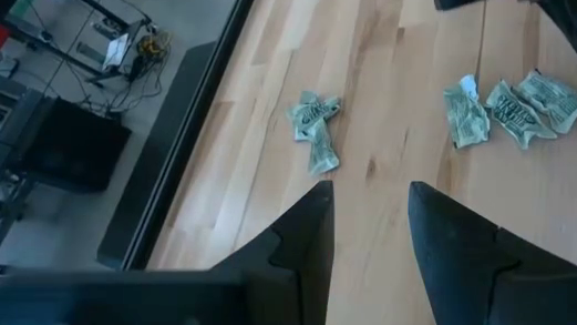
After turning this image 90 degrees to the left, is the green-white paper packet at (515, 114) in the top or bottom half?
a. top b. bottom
a
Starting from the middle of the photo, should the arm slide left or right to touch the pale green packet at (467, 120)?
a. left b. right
b
